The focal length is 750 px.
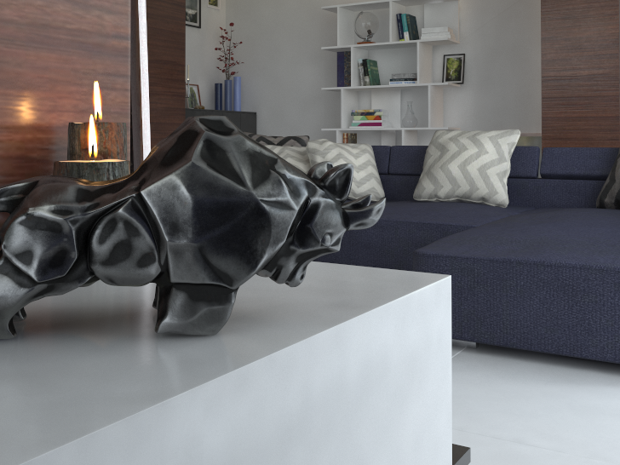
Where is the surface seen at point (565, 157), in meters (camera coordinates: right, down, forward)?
(1.30, -0.39, 3.87)

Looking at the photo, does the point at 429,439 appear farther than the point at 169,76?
No

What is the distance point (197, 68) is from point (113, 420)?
690cm

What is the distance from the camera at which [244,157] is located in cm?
51

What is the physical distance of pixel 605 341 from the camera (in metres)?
2.15

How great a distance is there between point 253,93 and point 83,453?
23.2 ft

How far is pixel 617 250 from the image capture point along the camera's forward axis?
2.31 meters

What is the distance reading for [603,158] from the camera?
3778 mm

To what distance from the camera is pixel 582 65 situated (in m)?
4.64

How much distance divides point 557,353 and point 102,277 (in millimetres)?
1927

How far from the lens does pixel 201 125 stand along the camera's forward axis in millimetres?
517

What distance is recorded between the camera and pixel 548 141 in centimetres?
480

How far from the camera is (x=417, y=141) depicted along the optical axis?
646 centimetres

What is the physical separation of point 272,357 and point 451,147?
140 inches

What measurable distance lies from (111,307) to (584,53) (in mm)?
4578

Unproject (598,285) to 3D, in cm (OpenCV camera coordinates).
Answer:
(79, 14, 214)

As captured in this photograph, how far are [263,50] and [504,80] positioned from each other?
2359 millimetres

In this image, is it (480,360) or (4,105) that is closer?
(4,105)

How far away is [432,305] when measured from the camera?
715mm

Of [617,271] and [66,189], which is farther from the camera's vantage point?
[617,271]

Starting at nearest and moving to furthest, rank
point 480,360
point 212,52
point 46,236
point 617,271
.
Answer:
point 46,236 → point 617,271 → point 480,360 → point 212,52

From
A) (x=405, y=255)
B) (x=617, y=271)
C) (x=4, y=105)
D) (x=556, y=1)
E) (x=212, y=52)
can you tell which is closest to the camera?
(x=4, y=105)

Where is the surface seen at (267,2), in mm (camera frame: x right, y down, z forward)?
(-403, -2213, 7060)
